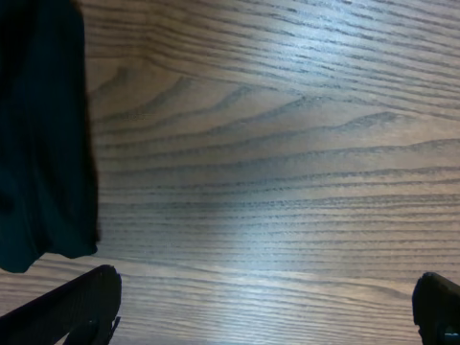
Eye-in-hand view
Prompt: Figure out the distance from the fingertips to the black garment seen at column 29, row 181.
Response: roughly 5.2 in

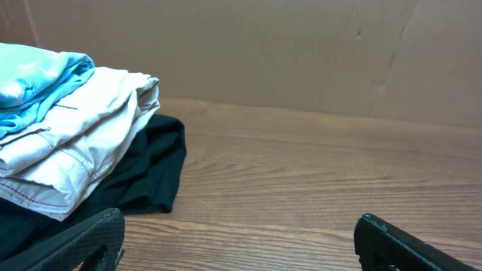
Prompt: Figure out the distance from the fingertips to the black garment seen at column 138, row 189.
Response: roughly 9.5 in

